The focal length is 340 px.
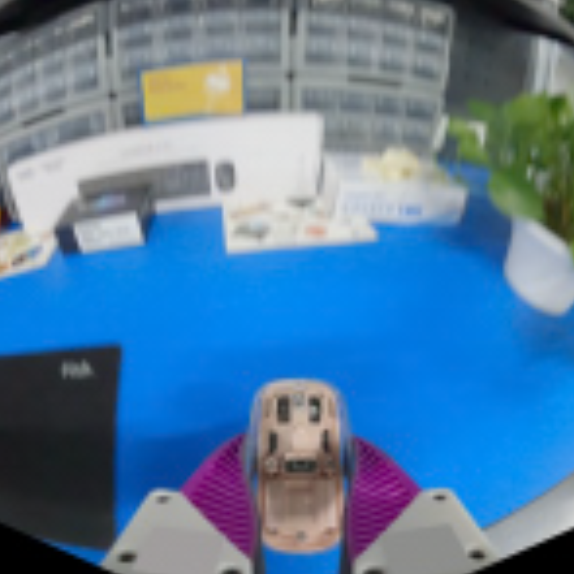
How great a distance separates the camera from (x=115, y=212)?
42.9 centimetres

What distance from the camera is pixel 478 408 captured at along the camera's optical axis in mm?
267

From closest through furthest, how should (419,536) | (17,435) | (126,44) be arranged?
1. (419,536)
2. (17,435)
3. (126,44)

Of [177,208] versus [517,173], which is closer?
[517,173]

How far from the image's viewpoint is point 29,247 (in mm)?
463

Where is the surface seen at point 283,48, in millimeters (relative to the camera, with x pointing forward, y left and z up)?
(440, 8, 376)

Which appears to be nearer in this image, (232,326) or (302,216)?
(232,326)

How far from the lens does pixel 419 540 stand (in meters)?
0.07

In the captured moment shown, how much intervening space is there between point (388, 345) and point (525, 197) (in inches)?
8.91

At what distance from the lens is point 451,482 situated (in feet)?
0.71

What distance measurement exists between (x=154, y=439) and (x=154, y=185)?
15.41 inches

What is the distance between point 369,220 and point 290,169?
0.15m

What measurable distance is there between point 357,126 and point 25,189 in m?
0.60

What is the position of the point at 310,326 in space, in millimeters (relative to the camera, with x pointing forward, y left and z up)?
(346, -24, -39)

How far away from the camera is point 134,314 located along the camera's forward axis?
1.160 feet

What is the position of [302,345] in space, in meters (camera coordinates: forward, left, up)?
(0.326, -0.015, -0.056)

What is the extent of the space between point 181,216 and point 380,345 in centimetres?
36.4

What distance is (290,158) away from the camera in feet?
1.66

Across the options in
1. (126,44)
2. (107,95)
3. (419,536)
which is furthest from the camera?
(107,95)

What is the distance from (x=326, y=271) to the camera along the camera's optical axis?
1.358 ft

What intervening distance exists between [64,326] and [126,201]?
205 mm

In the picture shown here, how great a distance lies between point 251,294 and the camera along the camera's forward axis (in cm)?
38.0

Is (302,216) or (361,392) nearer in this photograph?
(361,392)
